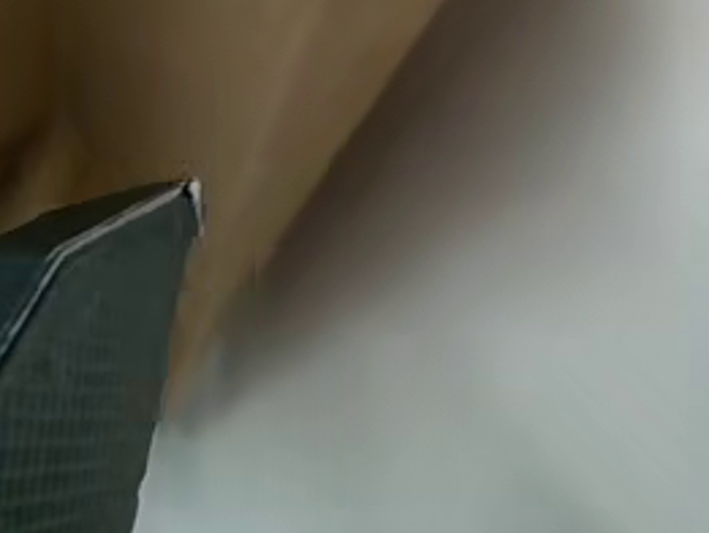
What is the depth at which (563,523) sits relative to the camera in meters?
0.170

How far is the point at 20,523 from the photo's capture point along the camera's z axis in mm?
70

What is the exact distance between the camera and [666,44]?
0.614 feet

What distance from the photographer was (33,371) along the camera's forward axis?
0.232 feet
